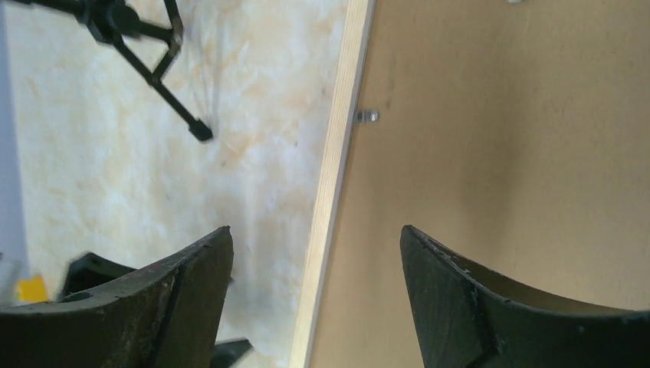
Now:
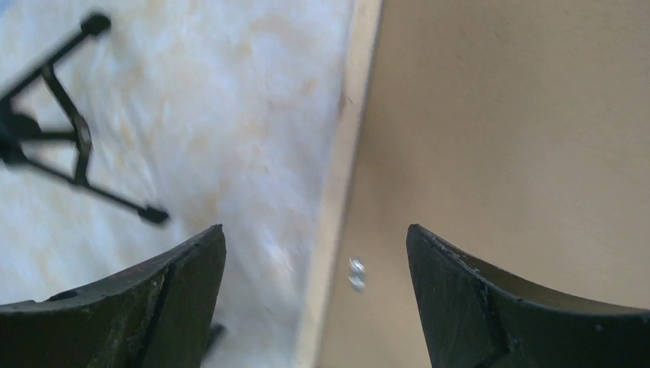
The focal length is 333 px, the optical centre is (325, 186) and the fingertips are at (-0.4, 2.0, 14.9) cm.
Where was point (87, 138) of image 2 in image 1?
[179, 39]
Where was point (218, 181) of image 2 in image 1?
[257, 130]
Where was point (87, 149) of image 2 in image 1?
[175, 49]
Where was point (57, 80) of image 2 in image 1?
out of view
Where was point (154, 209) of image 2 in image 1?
[203, 124]
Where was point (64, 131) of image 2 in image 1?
[161, 26]
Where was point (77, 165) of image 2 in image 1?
[160, 63]
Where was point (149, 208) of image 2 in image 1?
[199, 121]
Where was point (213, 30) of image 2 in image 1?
out of view
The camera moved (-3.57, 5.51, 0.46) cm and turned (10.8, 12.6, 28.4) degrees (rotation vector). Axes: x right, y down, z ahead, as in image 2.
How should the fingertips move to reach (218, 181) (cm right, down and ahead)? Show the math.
In image 1: (257, 130)
Lens distortion: small
Without the rotation = (257, 130) rotated by (-10.8, -12.6, -28.4) degrees = (174, 250)
Parallax in y = 250 - 181 = 69 px
Pixels from centre = 250 - 186 = 64 px
Depth = (focal length * move down - pixels from centre * move ahead) / parallax = (333 * 5.51 - 64 * 0.46) / 69 = (1834.83 - 29.44) / 69 = 1805.39 / 69 = 26.2 cm
Right of the camera = (x - centre x) * depth / focal length = (218 - 325) * 26.2 / 333 = -8.4 cm
Down from the camera = (y - centre y) * depth / focal length = (181 - 186) * 26.2 / 333 = -0.4 cm
Offset = (right, down, depth) - fingertips = (-8.4, -0.4, 26.2) - (-0.4, 2.0, 14.9) = (-8.0, -2.4, 11.3) cm
Between the fingers? no
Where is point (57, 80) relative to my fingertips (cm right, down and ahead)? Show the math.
In image 1: out of view, so can't triangulate
Depth by eye ~ 24.3 cm
Right of the camera ~ -19.9 cm
Down from the camera ~ -7.9 cm
Offset = (right, down, depth) - fingertips = (-19.9, -7.9, 24.3) - (-0.4, 2.0, 14.9) = (-19.5, -9.9, 9.4) cm
Between the fingers? no
